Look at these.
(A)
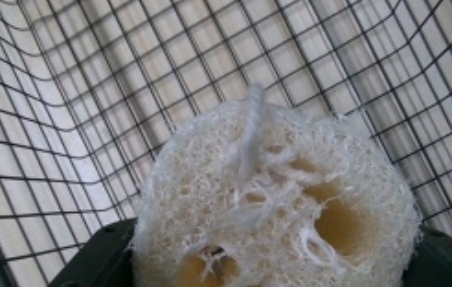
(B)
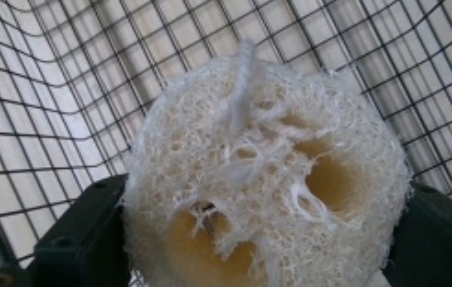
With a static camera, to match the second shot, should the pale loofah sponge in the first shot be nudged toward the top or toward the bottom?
toward the top
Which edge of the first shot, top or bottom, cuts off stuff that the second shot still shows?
bottom
